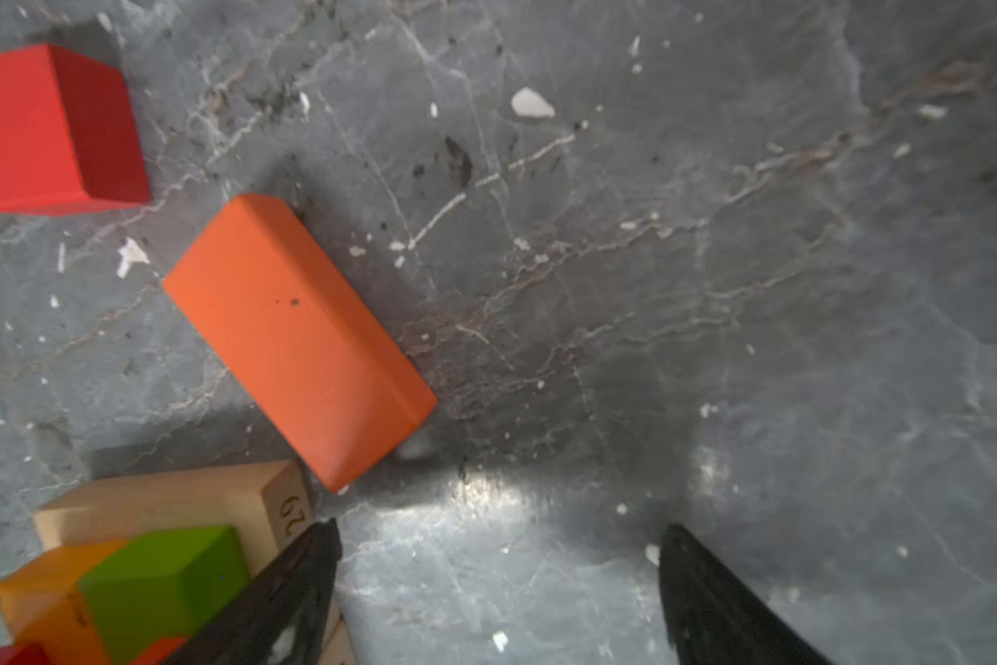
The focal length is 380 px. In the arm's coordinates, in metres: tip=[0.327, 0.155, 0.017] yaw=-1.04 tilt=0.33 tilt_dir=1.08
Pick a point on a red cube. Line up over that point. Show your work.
Red cube: pixel (59, 161)
Going straight down, the gripper lands at: (498, 520)
Error right in the picture: about -0.093 m
Error up in the picture: about 0.084 m
Picture right, in the arm's axes = (cos(yaw), sin(yaw)) = (cos(-1.04), sin(-1.04)) = (0.506, -0.862)
Picture up, in the arm's axes = (-sin(yaw), cos(yaw)) = (0.862, 0.506)
Move = error right * picture right + error up * picture up = -0.093 * (0.506, -0.862) + 0.084 * (0.862, 0.506) = (0.025, 0.123) m
Goal = tip + move = (0.327, 0.155) + (0.025, 0.123) = (0.352, 0.278) m
Length of the move = sqrt(0.025^2 + 0.123^2) = 0.126 m
Lined up already (within 0.02 m)? 0.126 >= 0.02, so no
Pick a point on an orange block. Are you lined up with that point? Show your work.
Orange block: pixel (256, 285)
Going straight down, the gripper lands at: (498, 520)
Error right in the picture: about -0.050 m
Error up in the picture: about 0.059 m
Picture right, in the arm's axes = (cos(yaw), sin(yaw)) = (cos(-1.04), sin(-1.04)) = (0.506, -0.862)
Picture up, in the arm's axes = (-sin(yaw), cos(yaw)) = (0.862, 0.506)
Move = error right * picture right + error up * picture up = -0.050 * (0.506, -0.862) + 0.059 * (0.862, 0.506) = (0.026, 0.073) m
Goal = tip + move = (0.327, 0.155) + (0.026, 0.073) = (0.353, 0.228) m
Length of the move = sqrt(0.026^2 + 0.073^2) = 0.077 m
Lined up (within 0.02 m)? 0.077 >= 0.02, so no
